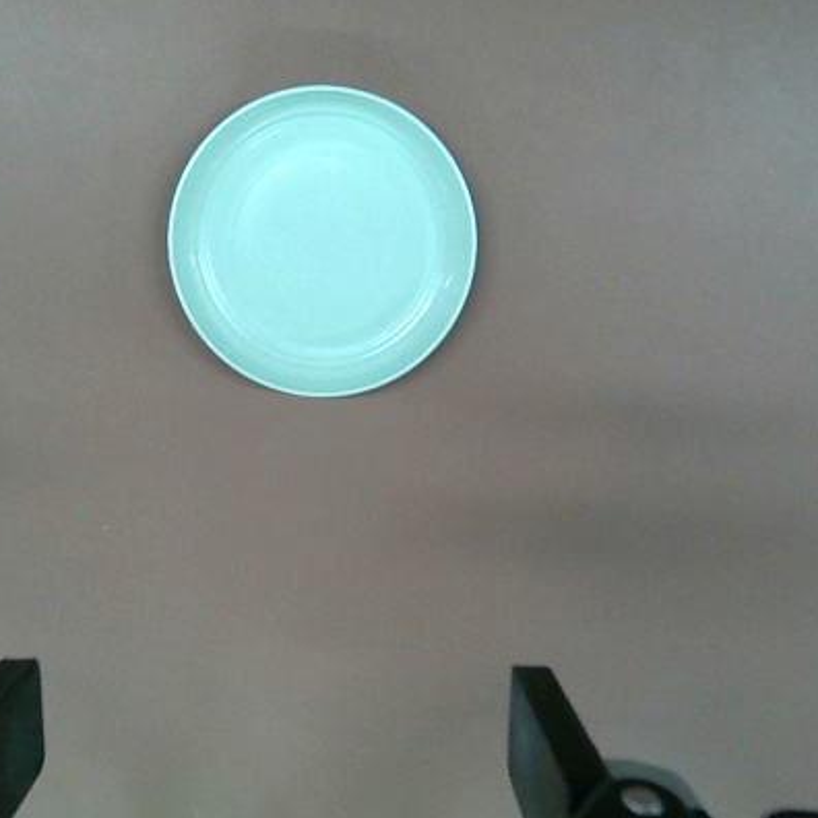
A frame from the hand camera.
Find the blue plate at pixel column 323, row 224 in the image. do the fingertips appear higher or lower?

lower

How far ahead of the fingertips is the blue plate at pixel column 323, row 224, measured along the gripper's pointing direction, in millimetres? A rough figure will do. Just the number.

387

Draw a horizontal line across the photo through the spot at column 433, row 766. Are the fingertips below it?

no

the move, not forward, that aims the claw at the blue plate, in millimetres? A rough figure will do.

right 6 / up 127

